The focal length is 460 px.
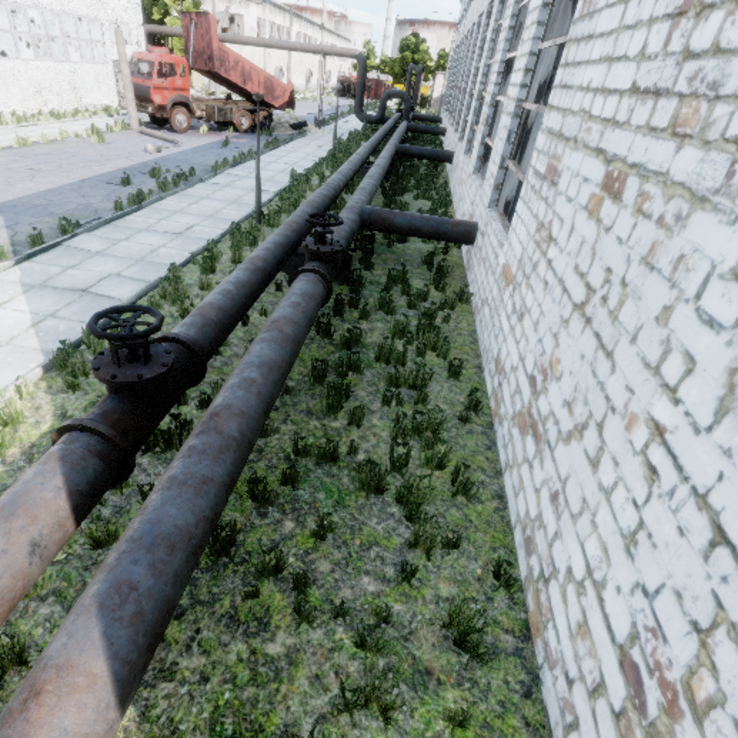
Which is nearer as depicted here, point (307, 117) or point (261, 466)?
point (261, 466)

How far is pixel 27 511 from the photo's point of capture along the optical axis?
3.09 meters

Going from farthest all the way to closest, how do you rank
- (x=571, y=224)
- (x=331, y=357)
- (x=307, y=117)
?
(x=307, y=117) → (x=331, y=357) → (x=571, y=224)

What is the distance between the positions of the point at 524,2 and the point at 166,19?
1430 inches

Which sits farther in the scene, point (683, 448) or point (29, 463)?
point (29, 463)

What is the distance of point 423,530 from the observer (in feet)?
15.3

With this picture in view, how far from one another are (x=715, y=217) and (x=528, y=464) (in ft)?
9.87

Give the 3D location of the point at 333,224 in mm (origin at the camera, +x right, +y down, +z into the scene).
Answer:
(-614, -2383, 7563)

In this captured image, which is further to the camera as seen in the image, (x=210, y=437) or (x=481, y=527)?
(x=481, y=527)

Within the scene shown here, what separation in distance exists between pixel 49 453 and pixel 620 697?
14.4 feet

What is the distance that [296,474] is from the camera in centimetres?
522

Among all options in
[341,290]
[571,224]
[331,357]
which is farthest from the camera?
[341,290]

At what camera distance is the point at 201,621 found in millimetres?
3869

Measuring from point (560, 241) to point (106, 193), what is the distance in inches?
570

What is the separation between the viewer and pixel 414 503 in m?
4.92

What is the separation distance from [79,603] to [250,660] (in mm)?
1592

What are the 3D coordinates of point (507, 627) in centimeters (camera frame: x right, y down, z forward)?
(126, 238, 427)

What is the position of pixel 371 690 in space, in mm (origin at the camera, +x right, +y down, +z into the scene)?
(12, 2540, 3595)

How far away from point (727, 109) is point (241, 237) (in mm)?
10432

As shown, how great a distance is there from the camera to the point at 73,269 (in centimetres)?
932

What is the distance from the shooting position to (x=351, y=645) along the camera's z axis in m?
3.91

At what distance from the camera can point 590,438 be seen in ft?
12.6

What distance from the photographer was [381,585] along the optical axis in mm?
4411
